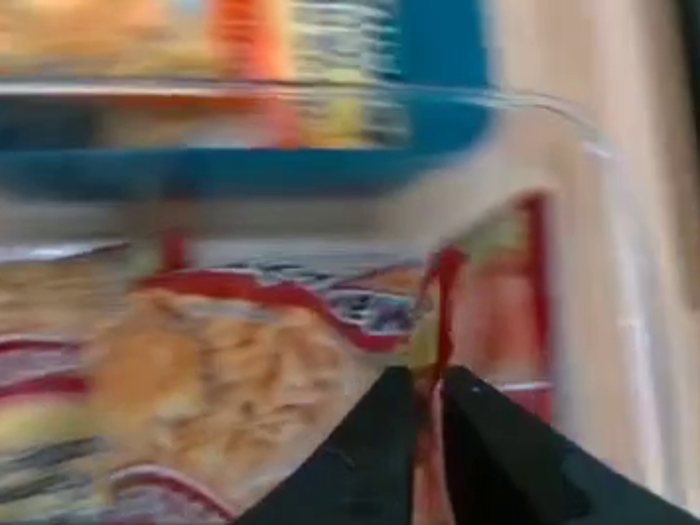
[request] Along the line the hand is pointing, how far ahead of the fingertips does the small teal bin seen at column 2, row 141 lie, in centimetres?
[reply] Roughly 9.3 cm
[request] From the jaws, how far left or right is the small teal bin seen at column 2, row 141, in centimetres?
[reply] 11.9 cm left
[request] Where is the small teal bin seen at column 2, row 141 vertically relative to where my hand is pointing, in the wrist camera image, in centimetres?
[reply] 2.8 cm up
